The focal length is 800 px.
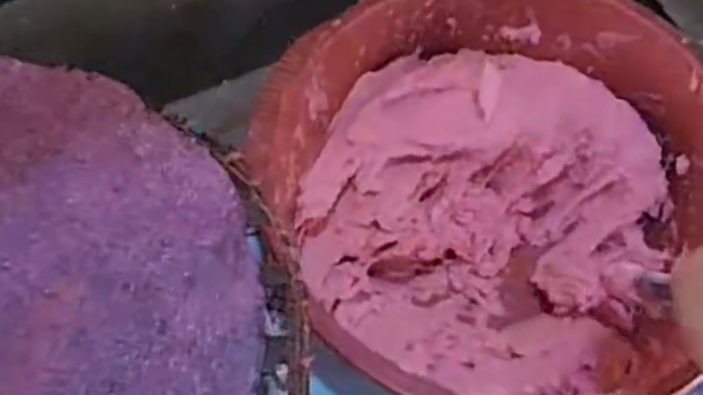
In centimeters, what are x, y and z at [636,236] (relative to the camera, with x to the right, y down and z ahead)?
(24.4, 3.3, 68.6)

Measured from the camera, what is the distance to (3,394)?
46.4cm

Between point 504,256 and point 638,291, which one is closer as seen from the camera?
point 638,291

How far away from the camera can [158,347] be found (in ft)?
1.52

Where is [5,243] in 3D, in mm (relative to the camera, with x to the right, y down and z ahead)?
(-216, 28, 503)

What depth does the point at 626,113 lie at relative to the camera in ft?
2.23

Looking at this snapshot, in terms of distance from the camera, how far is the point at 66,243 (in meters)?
0.50

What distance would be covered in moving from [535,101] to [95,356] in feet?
1.36

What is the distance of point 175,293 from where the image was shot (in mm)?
477

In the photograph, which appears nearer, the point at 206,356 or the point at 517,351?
the point at 206,356

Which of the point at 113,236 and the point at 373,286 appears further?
the point at 373,286

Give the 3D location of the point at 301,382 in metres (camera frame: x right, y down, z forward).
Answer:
(-0.028, 0.102, 0.450)

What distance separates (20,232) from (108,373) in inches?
4.41

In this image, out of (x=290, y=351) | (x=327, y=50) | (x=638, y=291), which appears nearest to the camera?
(x=290, y=351)

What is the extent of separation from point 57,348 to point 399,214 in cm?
29.4

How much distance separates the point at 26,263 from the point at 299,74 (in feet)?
0.82

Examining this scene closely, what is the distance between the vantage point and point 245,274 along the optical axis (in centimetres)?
47.5

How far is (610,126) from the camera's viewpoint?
67.9 cm

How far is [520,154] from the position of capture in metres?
0.66

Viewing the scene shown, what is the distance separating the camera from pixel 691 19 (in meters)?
0.62

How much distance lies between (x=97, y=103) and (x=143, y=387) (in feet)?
0.64

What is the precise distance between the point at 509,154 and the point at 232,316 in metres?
0.30

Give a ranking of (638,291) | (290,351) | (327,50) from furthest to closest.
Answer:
(327,50) > (638,291) > (290,351)
